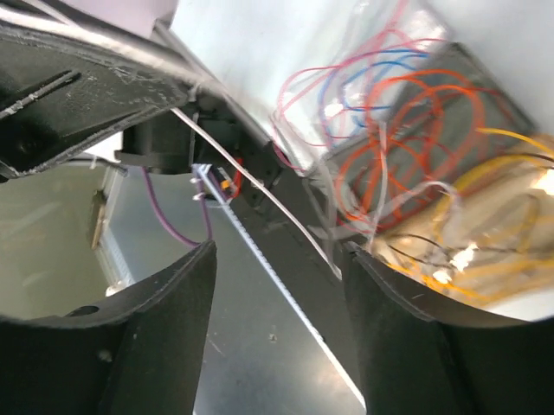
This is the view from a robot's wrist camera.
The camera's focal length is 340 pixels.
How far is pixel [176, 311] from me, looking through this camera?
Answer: 3.7 in
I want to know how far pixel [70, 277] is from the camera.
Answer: 80.1 in
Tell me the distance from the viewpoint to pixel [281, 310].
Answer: 16.8 in
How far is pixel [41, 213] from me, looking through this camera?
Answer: 84.4 in
